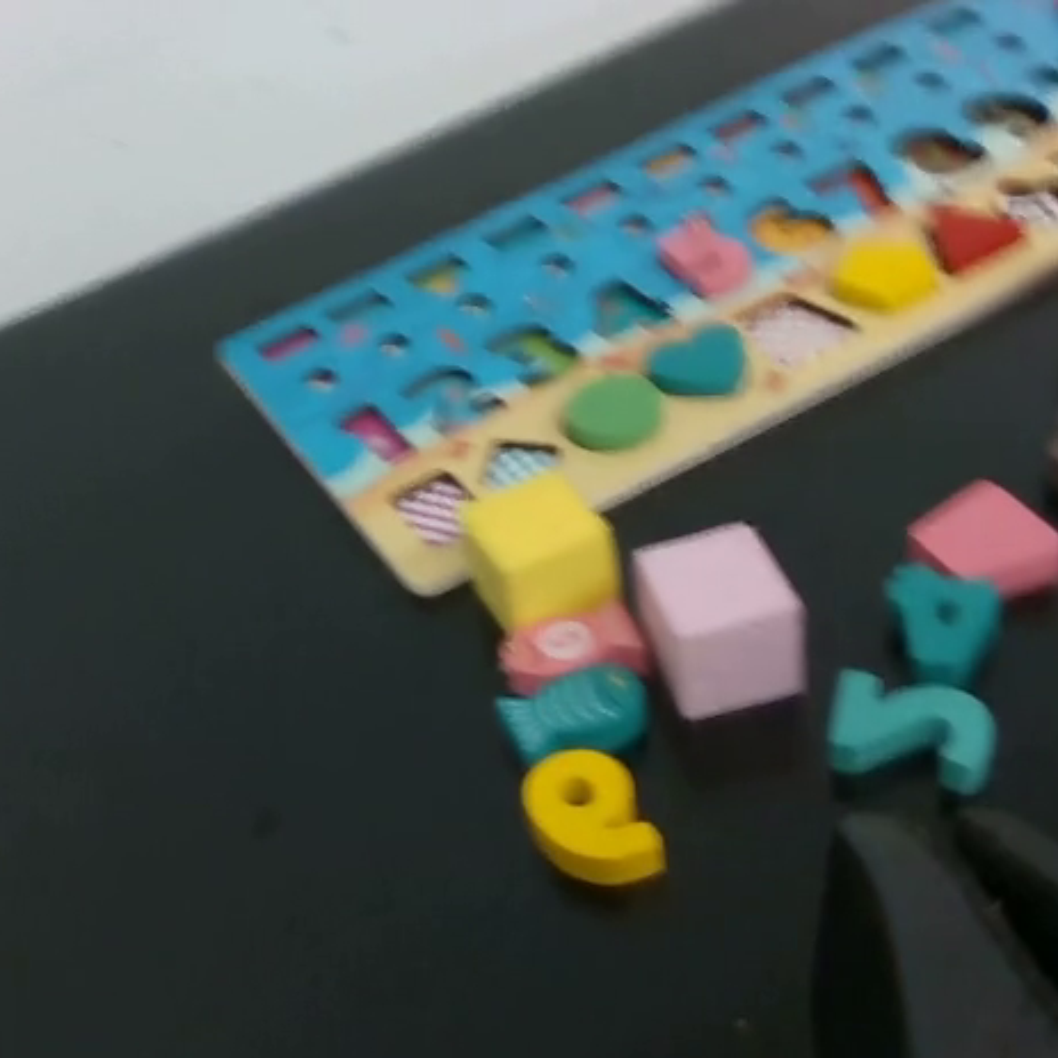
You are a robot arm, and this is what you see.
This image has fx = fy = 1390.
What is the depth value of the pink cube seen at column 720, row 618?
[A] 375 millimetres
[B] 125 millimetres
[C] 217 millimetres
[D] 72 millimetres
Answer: A
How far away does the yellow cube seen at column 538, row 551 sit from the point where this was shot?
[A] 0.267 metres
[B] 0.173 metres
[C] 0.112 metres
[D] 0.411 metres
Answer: D
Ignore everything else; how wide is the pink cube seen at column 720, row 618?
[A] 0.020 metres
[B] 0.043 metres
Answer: B
